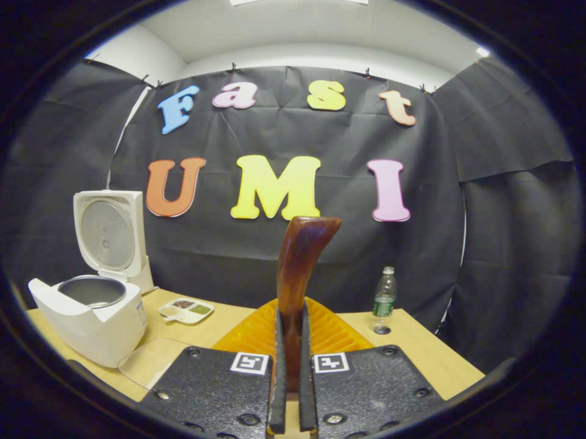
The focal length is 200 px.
Question: Depth reading at the point at (163, 260)?
Answer: I'd say 72.0 centimetres.

Question: Along the viewing direction, how far away is the point at (210, 330)?
Answer: Roughly 44.5 centimetres.

Question: Any idea how far the point at (267, 242) is from the point at (354, 260)?
Answer: Looks like 35.7 centimetres.

Question: how far away is the point at (394, 118) from the camera in this shot
Answer: Approximately 79.9 centimetres.

Question: Tell me the distance between the point at (406, 119) and the point at (150, 321).
Answer: approx 147.3 centimetres

Question: Please verify whether the lens is less than 100 centimetres from the point at (267, 242).
Answer: yep

Question: Could you tell me how far apart the point at (163, 260) and the point at (210, 330) really are?
Answer: Estimated: 46.2 centimetres.

Question: How far away does the point at (354, 260) sit from the point where this was shot?
Answer: About 74.1 centimetres from the camera.

